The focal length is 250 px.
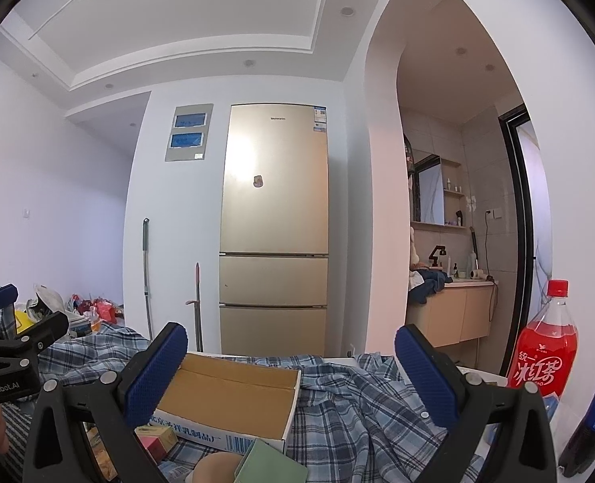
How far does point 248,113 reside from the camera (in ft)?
3.905

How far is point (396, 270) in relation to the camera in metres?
1.293

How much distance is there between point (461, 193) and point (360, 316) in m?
1.441

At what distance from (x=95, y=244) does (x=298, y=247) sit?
2954mm

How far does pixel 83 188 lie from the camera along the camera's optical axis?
7.130ft

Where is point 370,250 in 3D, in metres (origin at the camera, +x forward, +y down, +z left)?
(1.314, 0.049, -0.403)

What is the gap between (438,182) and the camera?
1.824m

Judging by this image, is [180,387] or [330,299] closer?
[180,387]

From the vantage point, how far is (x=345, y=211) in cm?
175.9

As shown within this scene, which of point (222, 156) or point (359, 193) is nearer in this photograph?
point (359, 193)

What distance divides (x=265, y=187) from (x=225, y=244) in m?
0.336

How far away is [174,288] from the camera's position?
1.595 m

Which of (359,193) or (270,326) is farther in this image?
(359,193)

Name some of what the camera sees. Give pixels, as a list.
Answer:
- red drink bottle [543,351]
- green card [267,475]

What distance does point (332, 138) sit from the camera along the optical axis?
70.24 inches

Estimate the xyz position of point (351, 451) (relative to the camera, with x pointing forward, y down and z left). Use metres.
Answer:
(0.208, 0.249, -0.068)

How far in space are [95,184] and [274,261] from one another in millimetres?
2969

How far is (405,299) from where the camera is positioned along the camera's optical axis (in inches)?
50.92
